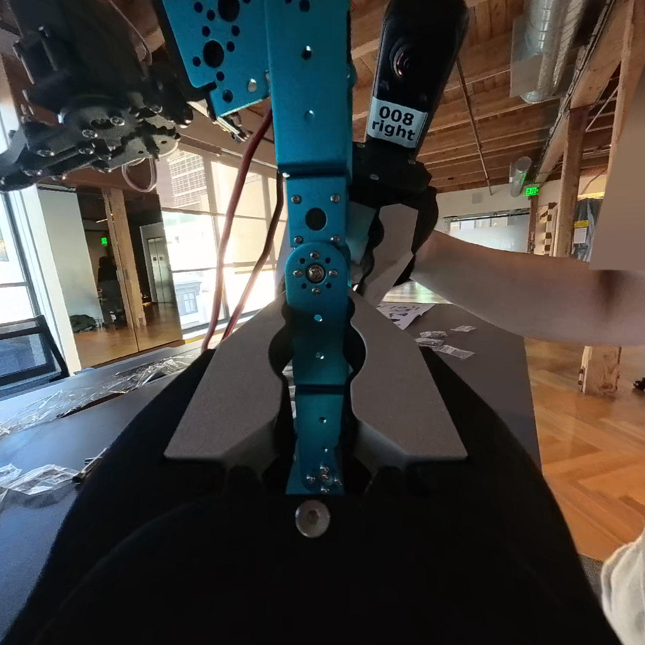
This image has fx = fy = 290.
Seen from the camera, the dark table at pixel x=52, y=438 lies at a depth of 38 cm.
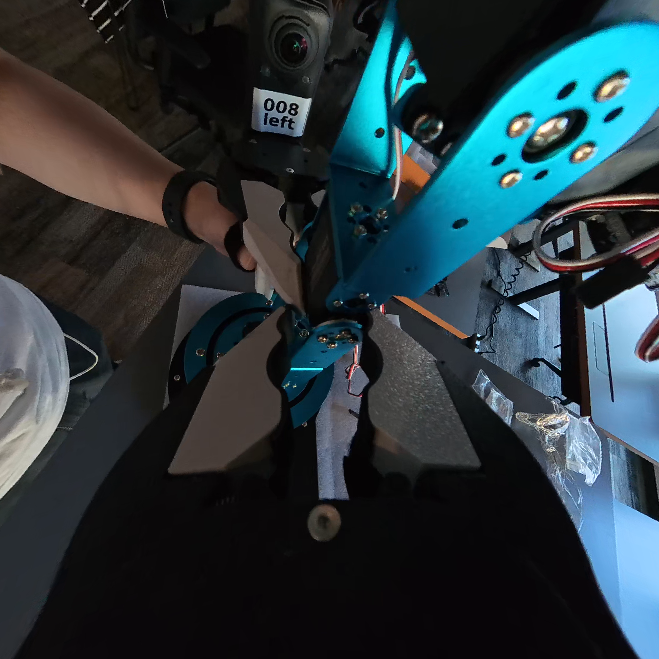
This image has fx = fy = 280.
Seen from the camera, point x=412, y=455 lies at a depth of 7 cm.
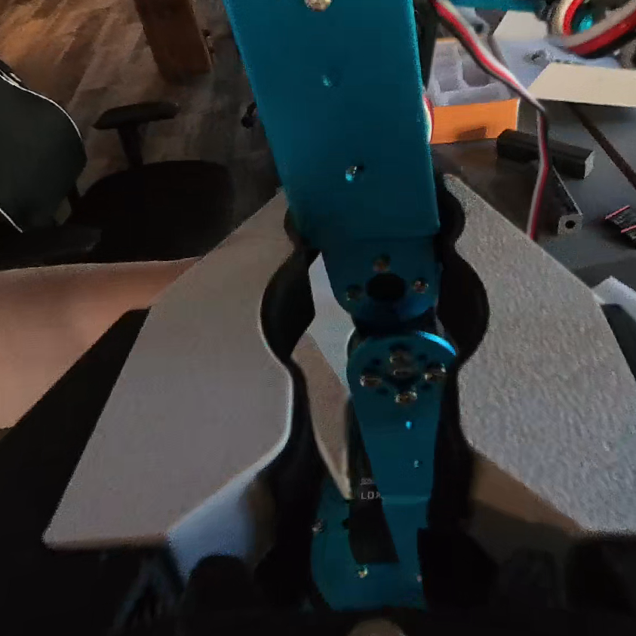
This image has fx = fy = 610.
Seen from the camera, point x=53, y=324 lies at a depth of 35 cm.
